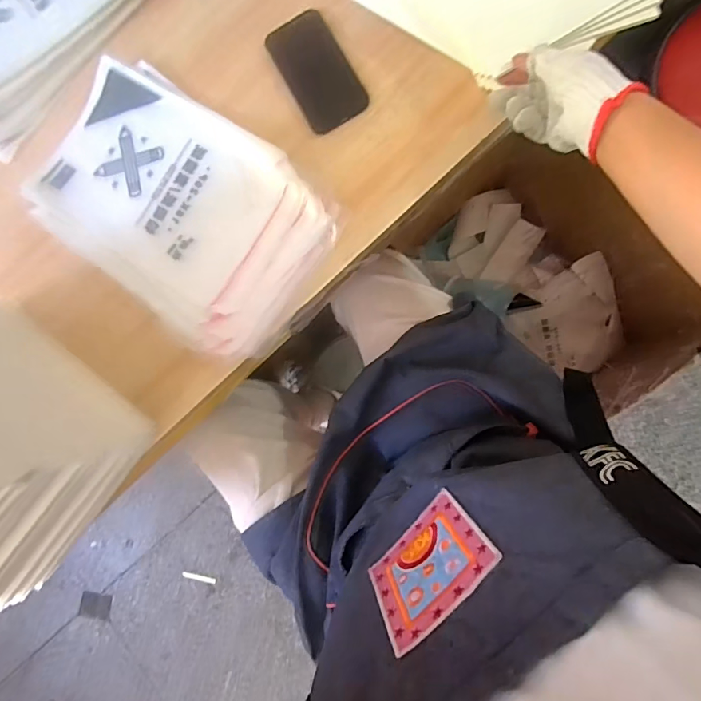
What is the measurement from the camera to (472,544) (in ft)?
0.88

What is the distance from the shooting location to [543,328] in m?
1.14

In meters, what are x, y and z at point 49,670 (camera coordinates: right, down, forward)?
(-0.870, 0.926, 1.302)

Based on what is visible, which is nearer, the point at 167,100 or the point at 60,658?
the point at 167,100

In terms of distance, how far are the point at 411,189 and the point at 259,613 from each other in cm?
125.7

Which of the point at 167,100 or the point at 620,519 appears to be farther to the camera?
the point at 167,100

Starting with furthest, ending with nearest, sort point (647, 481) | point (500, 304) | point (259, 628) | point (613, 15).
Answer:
point (259, 628), point (500, 304), point (613, 15), point (647, 481)

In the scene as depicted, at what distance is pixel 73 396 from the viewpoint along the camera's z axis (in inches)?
20.34

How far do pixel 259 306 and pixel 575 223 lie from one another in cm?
89.7

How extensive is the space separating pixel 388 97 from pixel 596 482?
466 millimetres

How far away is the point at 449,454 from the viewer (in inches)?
17.35

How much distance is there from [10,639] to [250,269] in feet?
4.86

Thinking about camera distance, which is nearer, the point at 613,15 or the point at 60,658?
the point at 613,15

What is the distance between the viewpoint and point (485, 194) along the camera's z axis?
1154mm

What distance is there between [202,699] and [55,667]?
0.45 meters

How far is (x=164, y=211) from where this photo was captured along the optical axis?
543 millimetres

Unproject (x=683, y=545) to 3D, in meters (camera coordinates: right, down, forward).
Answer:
(0.145, 0.085, 0.196)

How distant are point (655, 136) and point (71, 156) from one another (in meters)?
0.63

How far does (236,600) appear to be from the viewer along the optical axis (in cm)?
129.5

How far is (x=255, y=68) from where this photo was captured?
1.796ft

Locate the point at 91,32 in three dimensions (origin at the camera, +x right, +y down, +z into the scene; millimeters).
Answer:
(-320, -393, 555)

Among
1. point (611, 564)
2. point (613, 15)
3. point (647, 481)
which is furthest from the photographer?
point (613, 15)

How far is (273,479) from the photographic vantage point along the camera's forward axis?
1.821 ft
